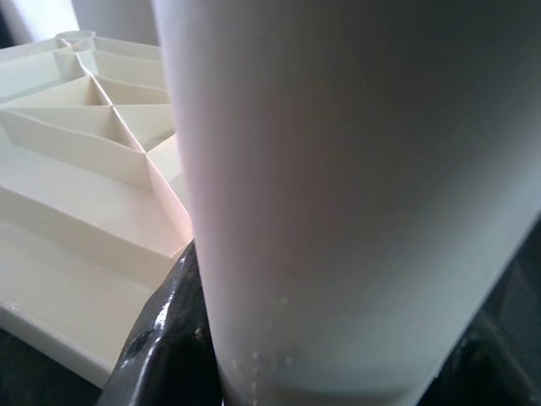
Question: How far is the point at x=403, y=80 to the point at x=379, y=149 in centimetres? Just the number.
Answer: 0.9

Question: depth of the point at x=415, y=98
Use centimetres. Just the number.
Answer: 4.1

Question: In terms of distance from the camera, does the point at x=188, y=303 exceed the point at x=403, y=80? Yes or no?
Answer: Yes.

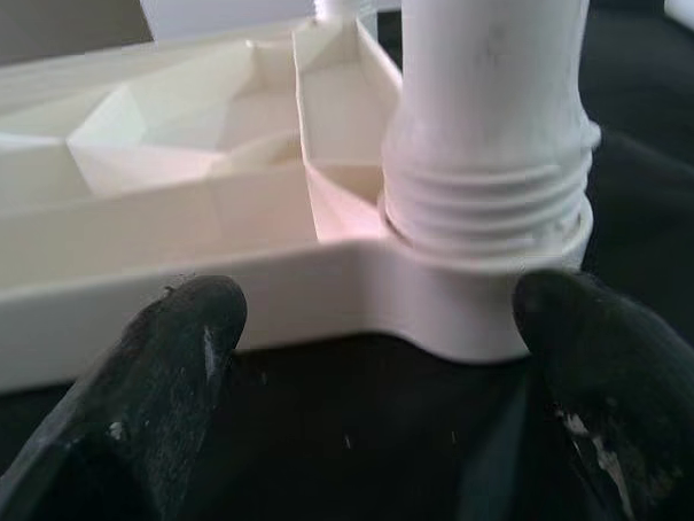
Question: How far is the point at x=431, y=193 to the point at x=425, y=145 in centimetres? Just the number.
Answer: 1.0

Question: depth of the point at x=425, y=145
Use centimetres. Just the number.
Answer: 9.7

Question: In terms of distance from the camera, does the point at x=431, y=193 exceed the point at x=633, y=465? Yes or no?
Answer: Yes.

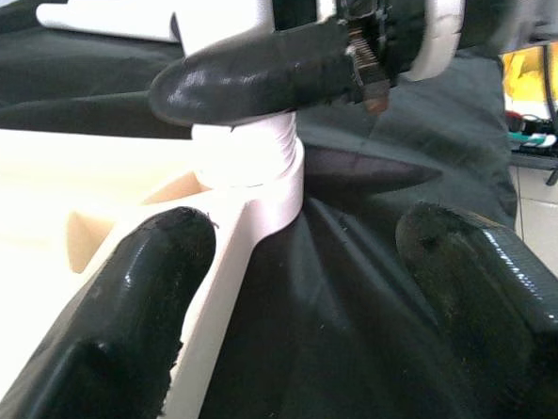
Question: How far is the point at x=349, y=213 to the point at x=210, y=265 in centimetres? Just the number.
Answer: 13.6

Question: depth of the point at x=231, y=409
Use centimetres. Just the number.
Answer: 15.0

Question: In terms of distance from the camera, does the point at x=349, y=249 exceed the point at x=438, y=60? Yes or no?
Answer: Yes.

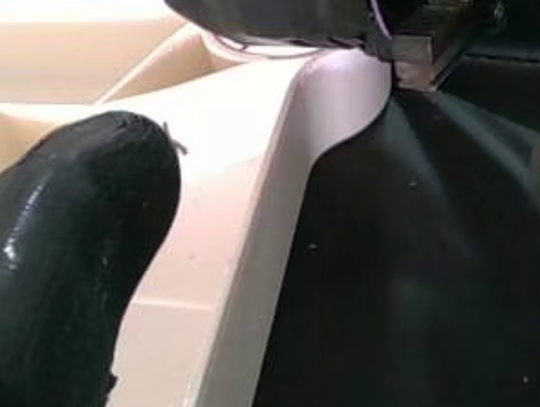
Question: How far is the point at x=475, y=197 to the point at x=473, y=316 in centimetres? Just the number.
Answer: 3.6

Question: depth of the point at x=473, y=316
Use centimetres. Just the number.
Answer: 17.7

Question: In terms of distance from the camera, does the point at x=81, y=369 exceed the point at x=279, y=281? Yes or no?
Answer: No.

